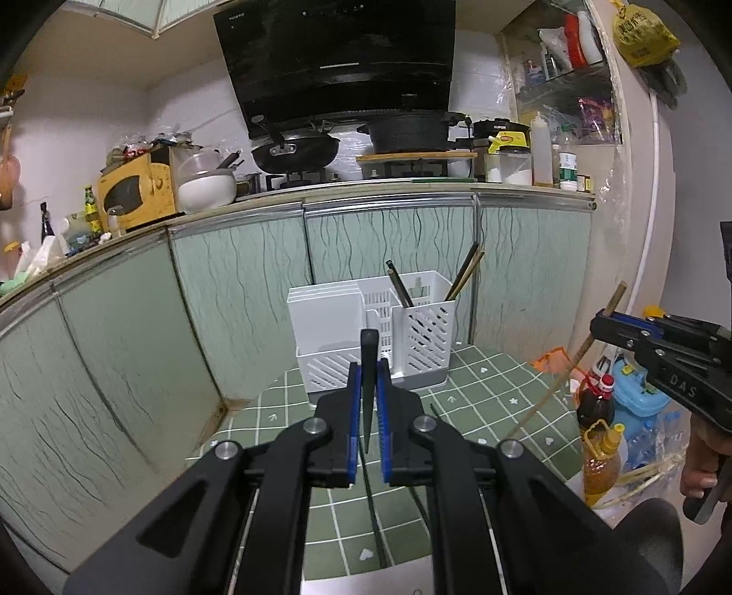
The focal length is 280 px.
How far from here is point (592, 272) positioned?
701 millimetres

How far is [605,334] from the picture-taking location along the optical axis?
5.84 inches

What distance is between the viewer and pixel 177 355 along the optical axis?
73.5 cm

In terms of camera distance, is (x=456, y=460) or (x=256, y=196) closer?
(x=456, y=460)

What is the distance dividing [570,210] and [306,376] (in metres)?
0.85

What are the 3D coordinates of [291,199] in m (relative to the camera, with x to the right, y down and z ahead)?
(-0.192, -0.268, 0.677)

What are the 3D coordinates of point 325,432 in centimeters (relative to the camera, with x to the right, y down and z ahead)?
(-1.1, 3.6, 7.3)

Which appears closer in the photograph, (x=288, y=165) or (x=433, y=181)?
(x=433, y=181)

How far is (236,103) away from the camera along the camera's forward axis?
1.00 meters

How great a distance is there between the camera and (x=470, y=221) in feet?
2.26

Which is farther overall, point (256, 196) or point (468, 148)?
point (468, 148)

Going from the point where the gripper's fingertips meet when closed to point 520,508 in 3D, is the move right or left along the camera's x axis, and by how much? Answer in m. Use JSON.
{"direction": "right", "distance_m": 0.033}

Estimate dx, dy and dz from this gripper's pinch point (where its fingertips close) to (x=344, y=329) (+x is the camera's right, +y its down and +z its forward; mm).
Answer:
(-30, 3, 274)

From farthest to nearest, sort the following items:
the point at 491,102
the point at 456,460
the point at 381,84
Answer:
1. the point at 491,102
2. the point at 381,84
3. the point at 456,460

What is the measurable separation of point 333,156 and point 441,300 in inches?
29.55

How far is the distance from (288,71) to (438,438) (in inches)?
48.84

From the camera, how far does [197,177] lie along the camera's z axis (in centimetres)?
63.0

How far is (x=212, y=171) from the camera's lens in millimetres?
644

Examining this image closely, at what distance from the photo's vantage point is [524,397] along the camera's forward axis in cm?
40.7

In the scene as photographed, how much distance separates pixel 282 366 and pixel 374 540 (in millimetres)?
720

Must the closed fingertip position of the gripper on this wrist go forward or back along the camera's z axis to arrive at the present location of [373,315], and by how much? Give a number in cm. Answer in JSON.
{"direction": "forward", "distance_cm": 25.9}

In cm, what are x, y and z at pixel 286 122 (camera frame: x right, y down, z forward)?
(-34.8, -79.9, 102.4)

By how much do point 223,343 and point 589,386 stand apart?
3.711ft

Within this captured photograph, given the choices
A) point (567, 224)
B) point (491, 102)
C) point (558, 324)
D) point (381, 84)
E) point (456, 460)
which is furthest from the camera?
point (491, 102)

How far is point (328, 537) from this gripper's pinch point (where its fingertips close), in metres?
0.26

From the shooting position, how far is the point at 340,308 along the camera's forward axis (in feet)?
1.29

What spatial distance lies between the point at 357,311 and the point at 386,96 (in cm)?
103.2
